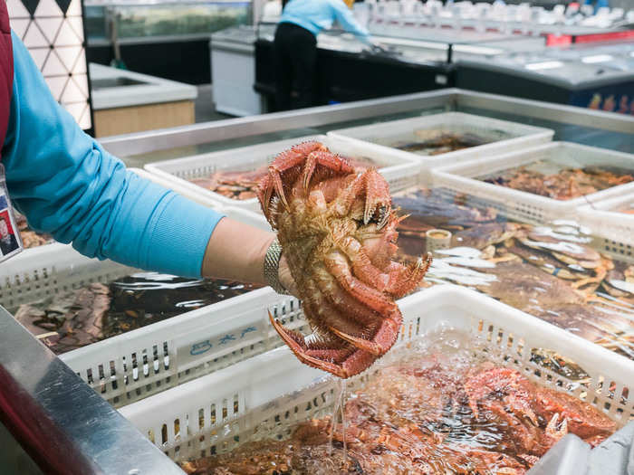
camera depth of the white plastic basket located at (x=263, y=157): 196 cm.
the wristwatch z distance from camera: 109 cm.
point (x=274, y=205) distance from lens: 103 cm.
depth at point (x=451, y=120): 235 cm.
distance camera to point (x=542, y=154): 210 cm.
